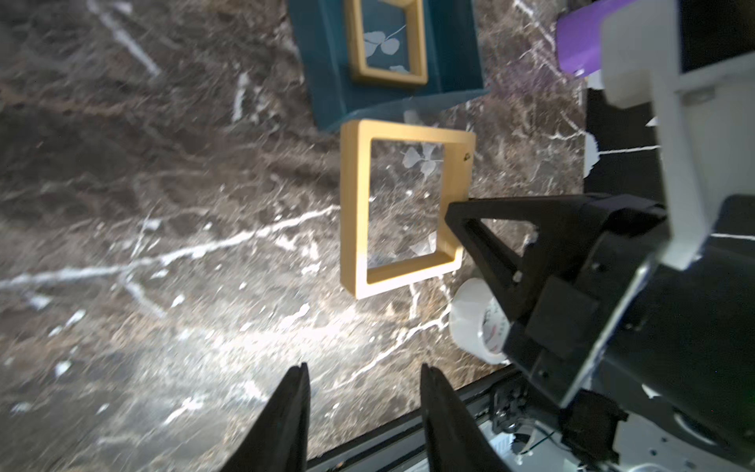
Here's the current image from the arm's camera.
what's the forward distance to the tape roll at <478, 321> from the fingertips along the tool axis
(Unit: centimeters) 18.6 cm.
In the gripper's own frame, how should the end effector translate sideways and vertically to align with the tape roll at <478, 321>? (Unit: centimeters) 13.6 cm right, 16.0 cm down.
